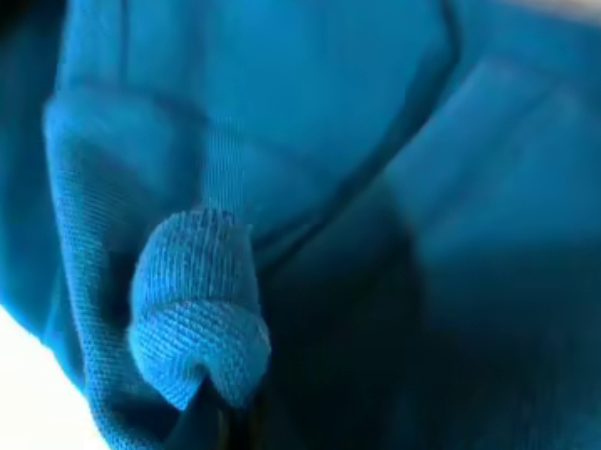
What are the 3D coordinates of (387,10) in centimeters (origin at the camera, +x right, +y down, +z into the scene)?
(3.1, -7.7, 19.6)

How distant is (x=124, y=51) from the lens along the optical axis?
0.184 m

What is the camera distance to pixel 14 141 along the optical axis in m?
0.173

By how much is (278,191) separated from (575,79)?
0.117m

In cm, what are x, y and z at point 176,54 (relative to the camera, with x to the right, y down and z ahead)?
(-4.5, -6.2, 19.0)

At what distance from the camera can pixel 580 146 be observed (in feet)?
0.699

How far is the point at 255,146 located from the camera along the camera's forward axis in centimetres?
20.5

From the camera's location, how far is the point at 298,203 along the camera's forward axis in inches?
8.27

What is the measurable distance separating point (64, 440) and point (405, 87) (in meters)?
0.276

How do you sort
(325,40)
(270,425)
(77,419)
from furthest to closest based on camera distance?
(77,419) > (325,40) > (270,425)

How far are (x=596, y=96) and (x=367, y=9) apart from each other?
0.092 metres

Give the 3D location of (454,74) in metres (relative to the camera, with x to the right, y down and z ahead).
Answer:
(0.057, -0.057, 0.208)

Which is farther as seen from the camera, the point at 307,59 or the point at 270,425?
the point at 307,59

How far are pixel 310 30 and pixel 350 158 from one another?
0.164 ft

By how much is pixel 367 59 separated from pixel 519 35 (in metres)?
0.055

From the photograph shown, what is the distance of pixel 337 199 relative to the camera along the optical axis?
21.3 cm

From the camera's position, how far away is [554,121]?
0.696 ft

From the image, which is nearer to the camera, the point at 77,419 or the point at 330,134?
the point at 330,134

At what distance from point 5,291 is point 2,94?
81 millimetres

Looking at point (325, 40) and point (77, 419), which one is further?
point (77, 419)

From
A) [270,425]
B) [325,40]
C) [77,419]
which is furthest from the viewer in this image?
[77,419]

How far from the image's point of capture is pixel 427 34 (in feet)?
0.658

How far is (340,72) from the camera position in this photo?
202mm
